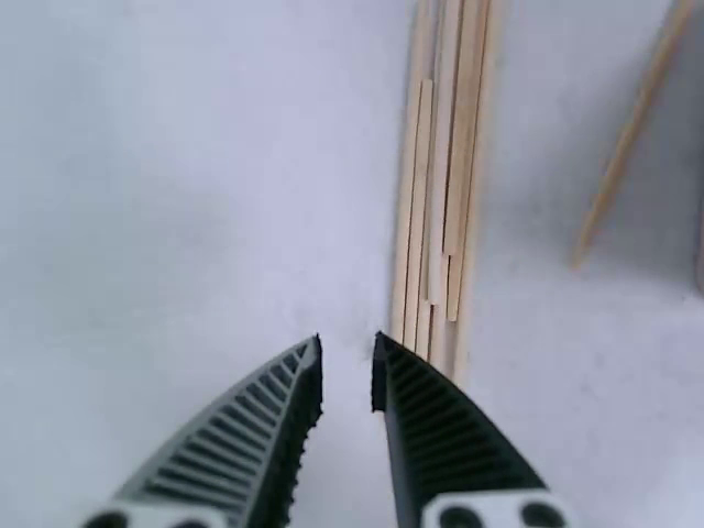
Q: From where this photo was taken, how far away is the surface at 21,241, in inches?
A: 10.8 inches
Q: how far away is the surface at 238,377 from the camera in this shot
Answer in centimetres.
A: 26.3 centimetres
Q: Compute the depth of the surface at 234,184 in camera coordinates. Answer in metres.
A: 0.240 metres
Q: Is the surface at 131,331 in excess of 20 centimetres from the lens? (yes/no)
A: yes
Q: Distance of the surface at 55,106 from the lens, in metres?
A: 0.251 metres
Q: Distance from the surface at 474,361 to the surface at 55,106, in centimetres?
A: 24.2 centimetres
